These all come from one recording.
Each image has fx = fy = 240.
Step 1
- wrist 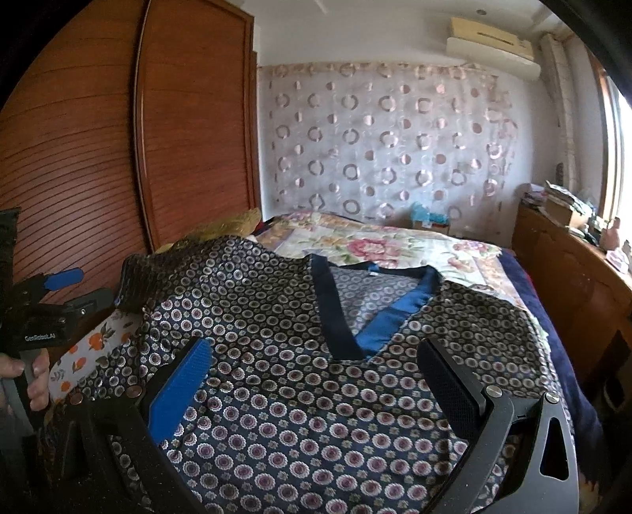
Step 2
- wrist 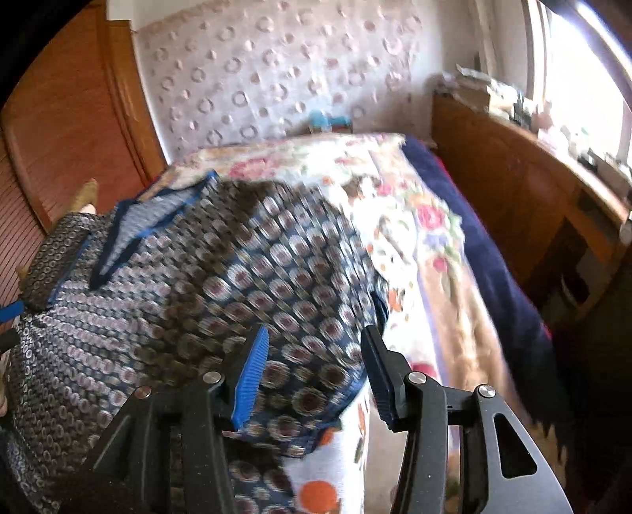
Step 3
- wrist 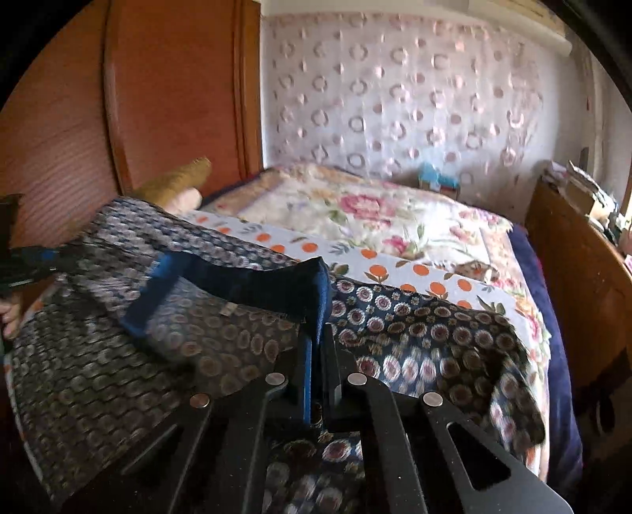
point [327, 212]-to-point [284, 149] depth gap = 96 cm
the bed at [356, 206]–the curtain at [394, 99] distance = 108 cm
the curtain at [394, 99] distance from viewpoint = 141 cm
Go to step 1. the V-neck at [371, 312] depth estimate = 34 cm
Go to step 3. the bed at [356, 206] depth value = 109 cm
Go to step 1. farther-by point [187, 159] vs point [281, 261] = 38 cm
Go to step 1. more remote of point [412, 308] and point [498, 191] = Point [498, 191]
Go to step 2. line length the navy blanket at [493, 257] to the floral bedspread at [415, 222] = 26 cm
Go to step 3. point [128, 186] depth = 66 cm
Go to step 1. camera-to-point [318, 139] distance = 193 cm
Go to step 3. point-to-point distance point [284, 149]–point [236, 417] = 224 cm
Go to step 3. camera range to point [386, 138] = 162 cm
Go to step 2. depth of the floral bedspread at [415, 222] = 67 cm
